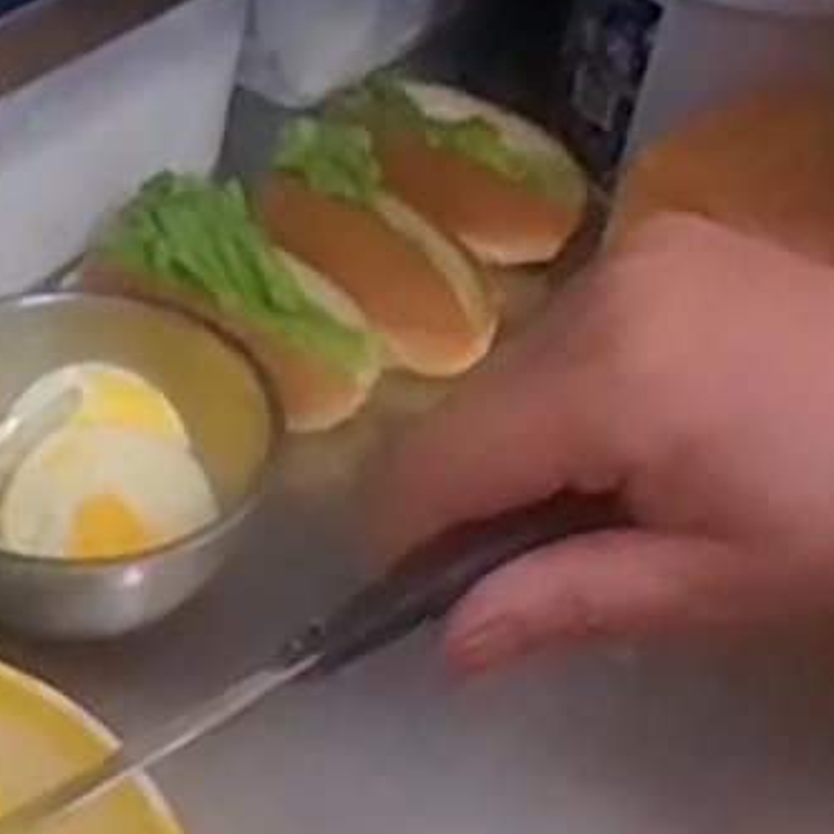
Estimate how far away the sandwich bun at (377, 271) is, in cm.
90.8
